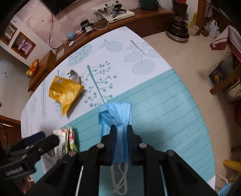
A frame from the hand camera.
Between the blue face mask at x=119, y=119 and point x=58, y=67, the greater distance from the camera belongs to point x=58, y=67.
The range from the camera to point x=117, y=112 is 126 millimeters.
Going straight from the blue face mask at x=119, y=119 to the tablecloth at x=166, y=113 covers 66 millimeters.
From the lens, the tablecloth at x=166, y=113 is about 119 millimeters away.
